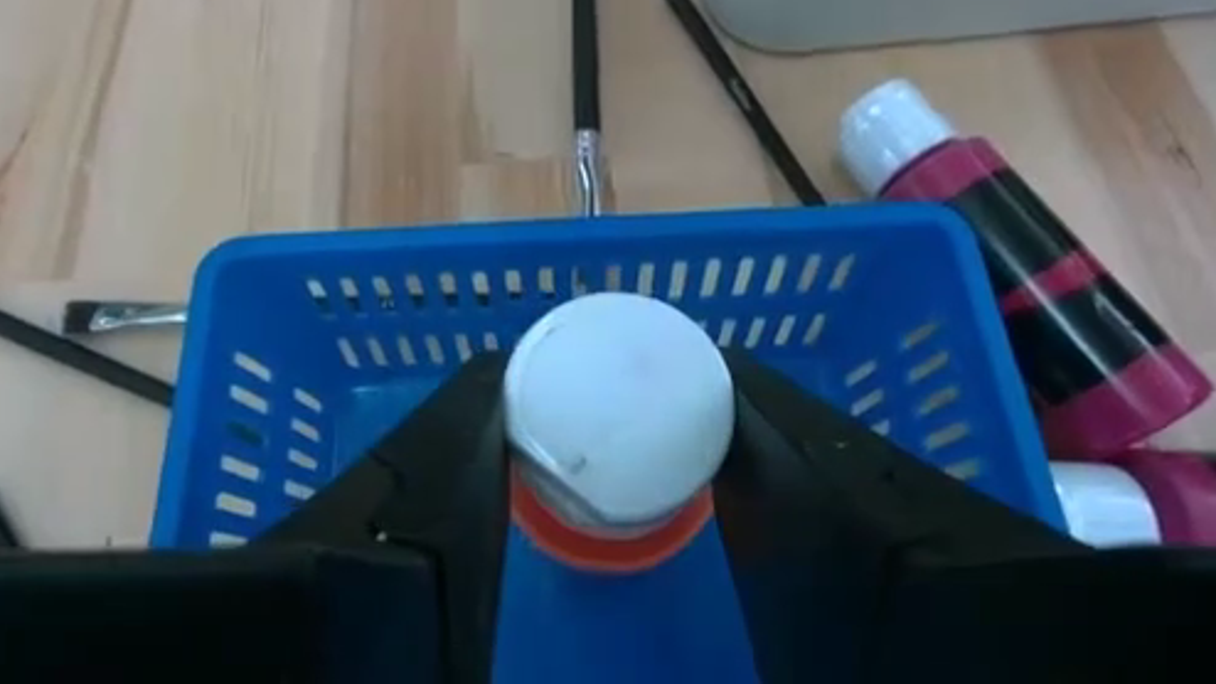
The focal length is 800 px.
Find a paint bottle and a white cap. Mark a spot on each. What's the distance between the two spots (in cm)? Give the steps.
Paint bottle: at (1113, 377), depth ≈ 16.8 cm
White cap: at (894, 129), depth ≈ 20.2 cm
Gap in the image plane ≈ 6.6 cm
Depth gap = 20.2 - 16.8 = 3.4 cm
Straight-line distance = √(gap in the image plane² + depth gap²) = √(6.6² + 3.4²) = 7.4 cm
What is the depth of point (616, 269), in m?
0.17
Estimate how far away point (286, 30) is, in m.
0.26
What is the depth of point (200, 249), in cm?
22.6
